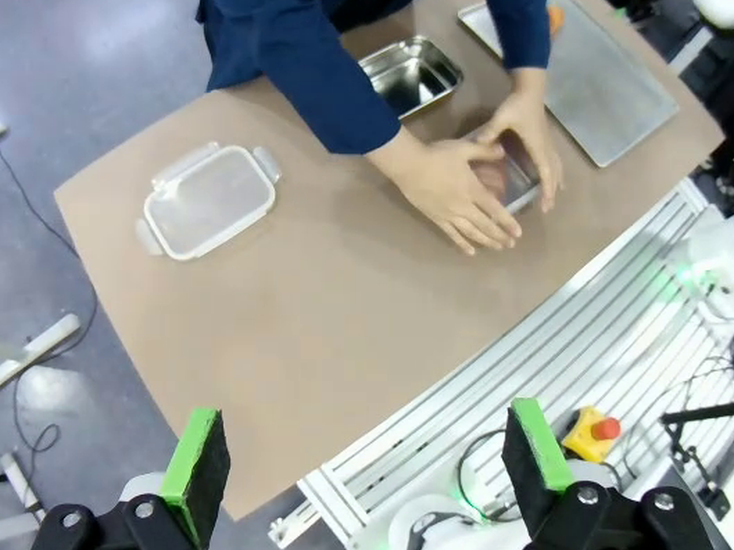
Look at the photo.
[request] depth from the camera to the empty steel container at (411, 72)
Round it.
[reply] 33 in
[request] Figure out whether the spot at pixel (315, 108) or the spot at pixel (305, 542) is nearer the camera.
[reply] The spot at pixel (315, 108)
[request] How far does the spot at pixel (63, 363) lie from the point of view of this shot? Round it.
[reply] 58 in
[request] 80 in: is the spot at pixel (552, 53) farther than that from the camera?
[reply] No
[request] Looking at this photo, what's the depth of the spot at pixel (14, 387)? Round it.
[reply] 56 in
